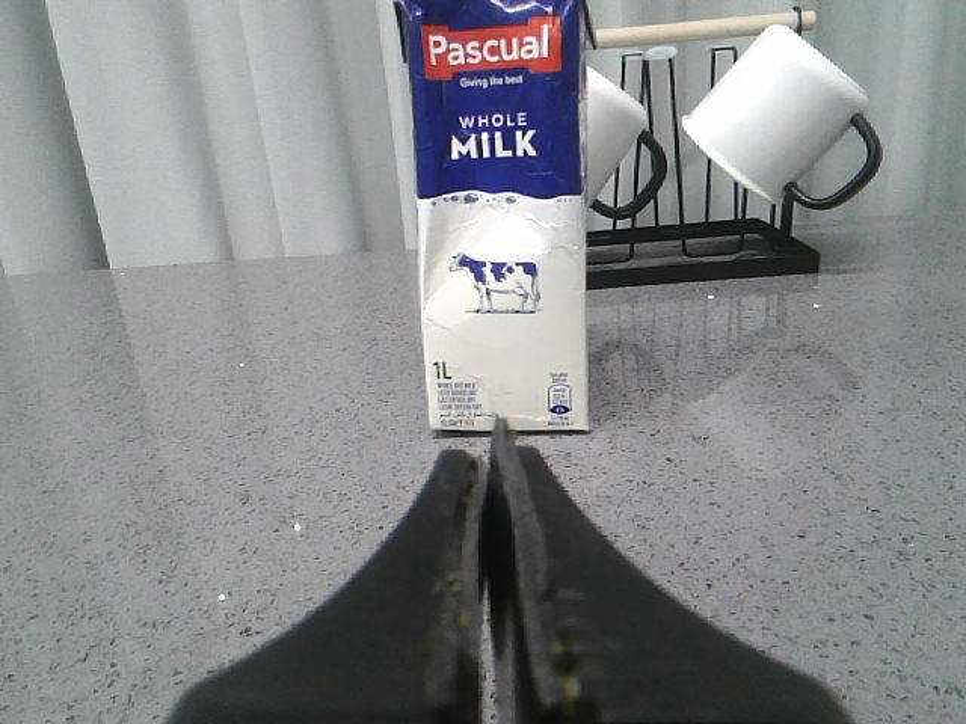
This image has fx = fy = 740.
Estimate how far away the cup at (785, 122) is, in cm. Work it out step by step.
True size ≈ 11.9 cm
Endpoints: (729, 70), (859, 191)
Size in pixels = √((859 - 729)² + (191 - 70)²) = 178 px
Distance = focal length × true size / size in pixels = 740 × 11.9 / 178 = 49.5 cm
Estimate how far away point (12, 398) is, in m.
0.443
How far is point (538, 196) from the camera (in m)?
0.307
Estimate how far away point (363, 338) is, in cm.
49.4
